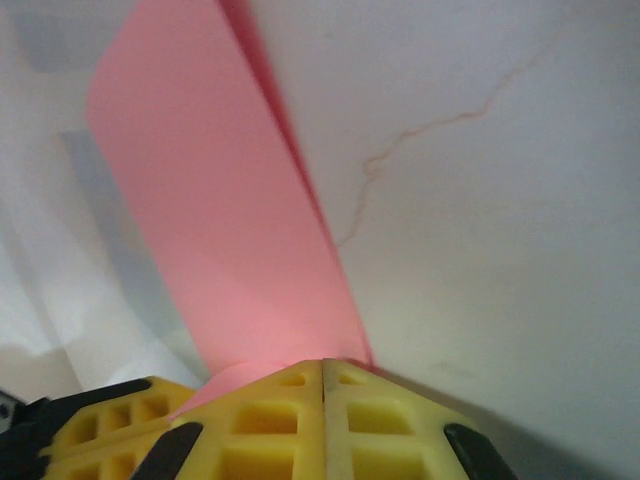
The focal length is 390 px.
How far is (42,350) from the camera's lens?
63.3cm

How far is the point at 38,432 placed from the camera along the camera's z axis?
0.142m

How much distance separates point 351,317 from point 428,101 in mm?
49

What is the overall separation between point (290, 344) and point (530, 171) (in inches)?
3.13

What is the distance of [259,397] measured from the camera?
72mm

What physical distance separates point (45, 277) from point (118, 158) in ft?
1.364

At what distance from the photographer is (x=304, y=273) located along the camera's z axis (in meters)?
0.095

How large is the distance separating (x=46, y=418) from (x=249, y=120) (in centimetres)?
14.0

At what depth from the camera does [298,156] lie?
0.271ft

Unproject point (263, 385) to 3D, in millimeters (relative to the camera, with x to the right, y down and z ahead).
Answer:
(-11, 29, 77)

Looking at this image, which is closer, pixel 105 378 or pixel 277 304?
pixel 277 304

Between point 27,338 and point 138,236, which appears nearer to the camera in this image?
point 138,236

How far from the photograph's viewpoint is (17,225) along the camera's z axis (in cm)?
50.1

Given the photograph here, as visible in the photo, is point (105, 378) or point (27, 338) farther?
point (27, 338)

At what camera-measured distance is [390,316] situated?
7.9cm

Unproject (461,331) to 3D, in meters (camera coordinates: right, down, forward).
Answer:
(0.025, 0.016, 0.068)

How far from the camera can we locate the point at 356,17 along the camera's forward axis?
6.2 cm

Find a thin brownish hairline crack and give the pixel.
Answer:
(440,125)
